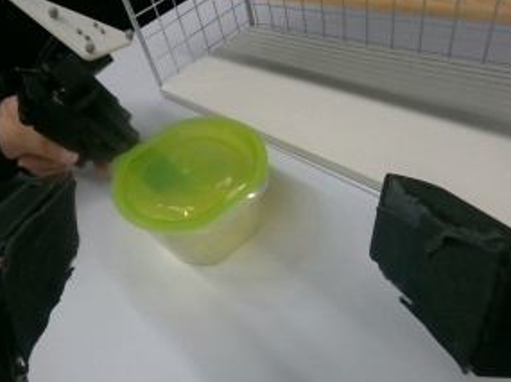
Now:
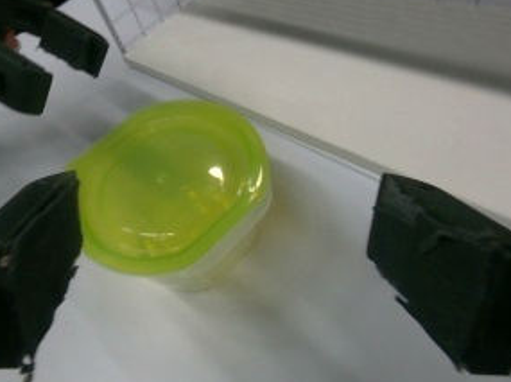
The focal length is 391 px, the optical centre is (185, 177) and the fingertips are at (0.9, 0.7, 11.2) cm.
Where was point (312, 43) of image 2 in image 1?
[316, 83]
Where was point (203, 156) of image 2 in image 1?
[219, 158]
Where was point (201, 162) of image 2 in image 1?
[218, 161]
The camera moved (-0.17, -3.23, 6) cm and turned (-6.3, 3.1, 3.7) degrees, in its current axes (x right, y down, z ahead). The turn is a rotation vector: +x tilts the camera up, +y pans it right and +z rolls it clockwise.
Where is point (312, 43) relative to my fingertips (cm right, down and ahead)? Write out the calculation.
In image 1: (316, 83)
Lens distortion: small
Without the rotation = (316, 83) rotated by (6.3, -3.1, -3.7) degrees = (289, 30)
Disparity in x = 289 - 312 = -23 px
Pixels from centre = 289 - 185 = 104 px
Depth = (focal length × move right - pixels from centre × move ahead) / disparity = (391 × (-0.17) - 104 × 6) / (-23) = (-66.47 - 624) / (-23) = -690.47 / (-23) = 30.0 cm
Right of the camera = (x - centre x) × depth / focal length = (312 - 185) × 30.0 / 391 = 9.7 cm
Down from the camera = (y - centre y) × depth / focal length = (43 - 177) × 30.0 / 391 = -10.3 cm
Offset = (right, down, depth) - fingertips = (9.7, -10.3, 30.0) - (0.9, 0.7, 11.2) = (8.8, -11.0, 18.8) cm
Is that point where the fingertips would close? no
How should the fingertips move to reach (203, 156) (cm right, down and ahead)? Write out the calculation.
In image 1: (219, 158)
Lens distortion: small
Without the rotation = (219, 158) rotated by (6.3, -3.1, -3.7) degrees = (195, 113)
Disparity in y = 113 - 156 = -43 px
Pixels from centre = 113 - 177 = -64 px
Depth = (focal length × move down - pixels from centre × move ahead) / disparity = (391 × (-3.23) - (-64) × 6) / (-43) = (-1262.93 - (-384)) / (-43) = -878.93 / (-43) = 20.4 cm
Right of the camera = (x - centre x) × depth / focal length = (203 - 185) × 20.4 / 391 = 0.9 cm
Down from the camera = (y - centre y) × depth / focal length = (156 - 177) × 20.4 / 391 = -1.1 cm
Offset = (right, down, depth) - fingertips = (0.9, -1.1, 20.4) - (0.9, 0.7, 11.2) = (0.0, -1.8, 9.2) cm
Is that point where the fingertips would close? no
